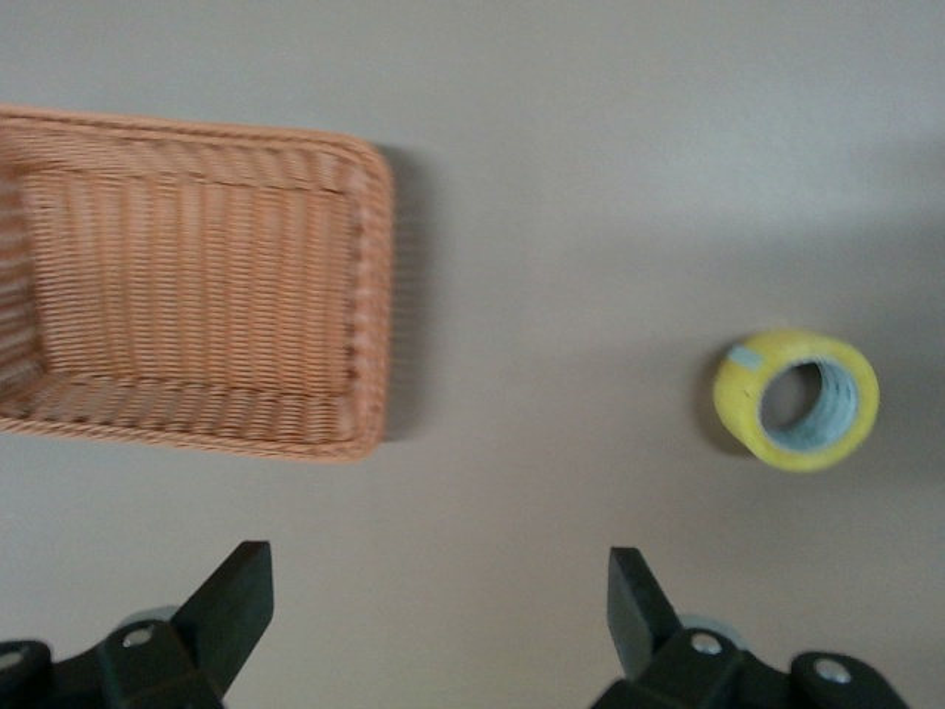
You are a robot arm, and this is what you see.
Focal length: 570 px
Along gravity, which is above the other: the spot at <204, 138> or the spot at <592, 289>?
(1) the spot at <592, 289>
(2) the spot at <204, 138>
2
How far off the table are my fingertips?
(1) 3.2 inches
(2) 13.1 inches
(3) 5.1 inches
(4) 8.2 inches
2
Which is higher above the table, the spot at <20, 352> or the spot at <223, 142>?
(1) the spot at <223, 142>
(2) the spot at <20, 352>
1
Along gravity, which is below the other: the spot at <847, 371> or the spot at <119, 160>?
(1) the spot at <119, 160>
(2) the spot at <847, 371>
1
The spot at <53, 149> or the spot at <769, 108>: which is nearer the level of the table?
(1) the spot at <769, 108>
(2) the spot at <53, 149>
1
